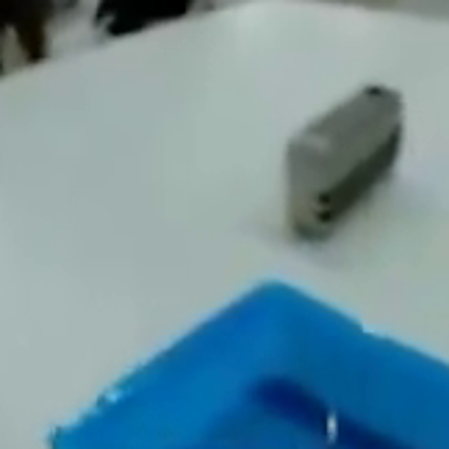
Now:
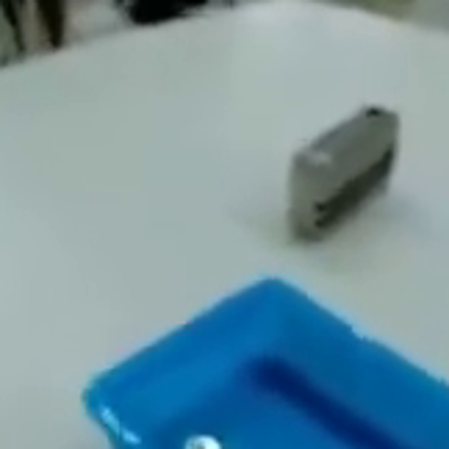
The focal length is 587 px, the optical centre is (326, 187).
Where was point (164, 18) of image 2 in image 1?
[143, 26]
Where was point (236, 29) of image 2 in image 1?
[218, 30]
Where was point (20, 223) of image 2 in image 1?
out of view
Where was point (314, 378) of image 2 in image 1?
[333, 392]
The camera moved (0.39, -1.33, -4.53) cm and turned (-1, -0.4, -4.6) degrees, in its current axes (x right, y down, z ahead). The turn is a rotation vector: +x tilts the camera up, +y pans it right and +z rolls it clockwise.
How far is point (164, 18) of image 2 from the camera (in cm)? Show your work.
In image 1: (143, 26)
Lens distortion: too large to triangulate
Depth by eye ≈ 186.2 cm
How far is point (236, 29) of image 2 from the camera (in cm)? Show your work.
In image 1: (218, 30)
Lens distortion: too large to triangulate
Depth by eye ≈ 91.5 cm
